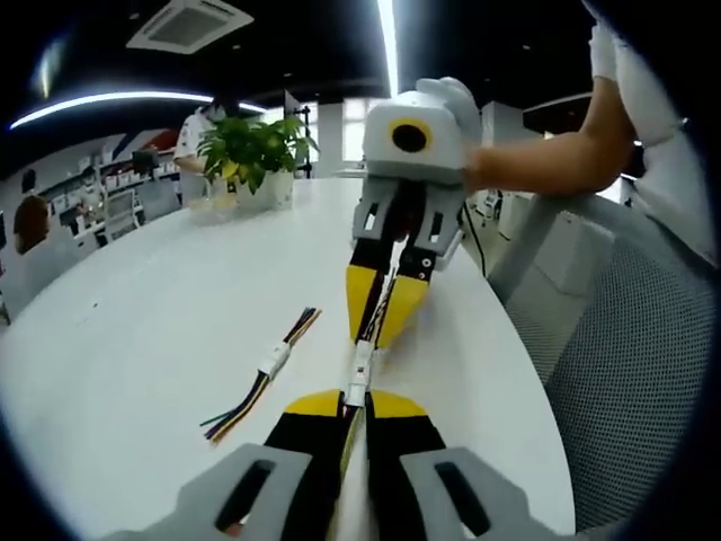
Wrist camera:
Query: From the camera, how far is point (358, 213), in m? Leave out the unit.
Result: 0.180
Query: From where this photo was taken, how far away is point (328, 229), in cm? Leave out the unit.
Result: 49.9
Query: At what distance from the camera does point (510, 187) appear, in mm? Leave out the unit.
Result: 247
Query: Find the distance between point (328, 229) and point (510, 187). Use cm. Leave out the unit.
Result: 36.4
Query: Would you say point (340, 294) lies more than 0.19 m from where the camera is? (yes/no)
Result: yes
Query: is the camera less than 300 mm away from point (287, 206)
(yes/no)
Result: no
